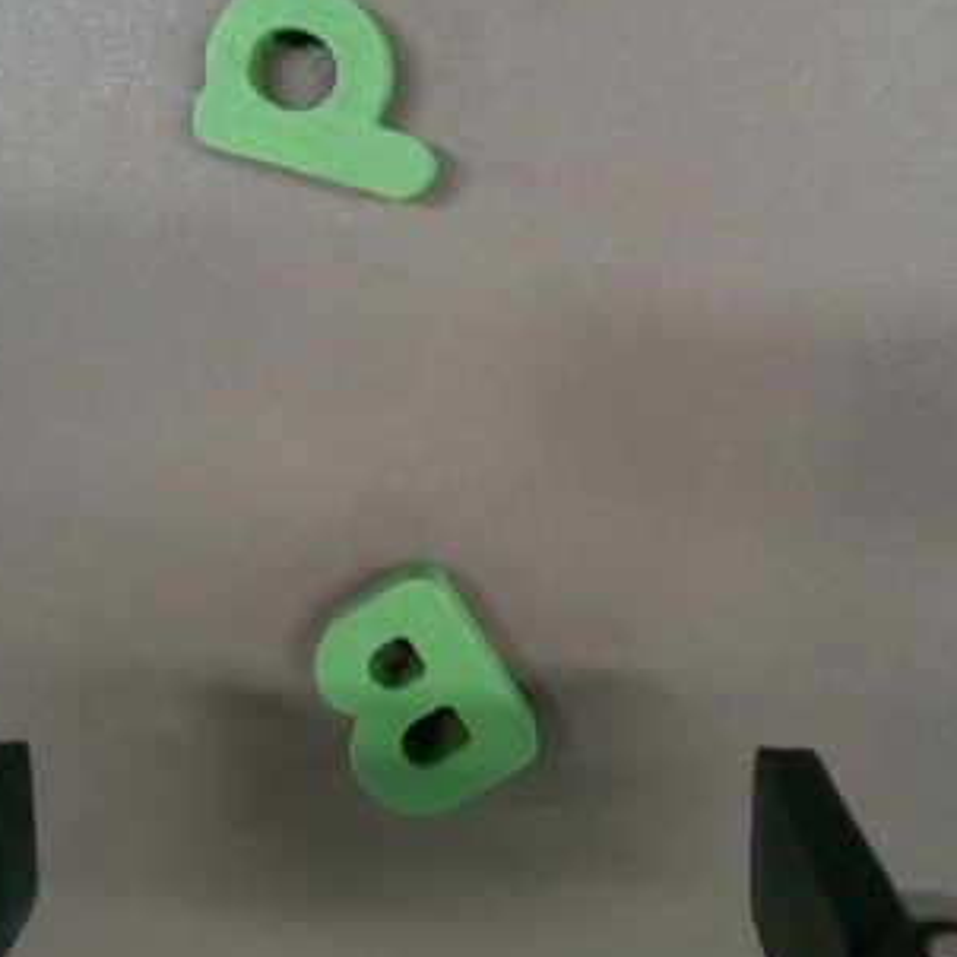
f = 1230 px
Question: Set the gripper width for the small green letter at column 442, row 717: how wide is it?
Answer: about 0.022m

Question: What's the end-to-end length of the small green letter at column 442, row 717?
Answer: about 0.032m

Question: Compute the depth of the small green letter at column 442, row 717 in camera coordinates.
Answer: about 0.176m

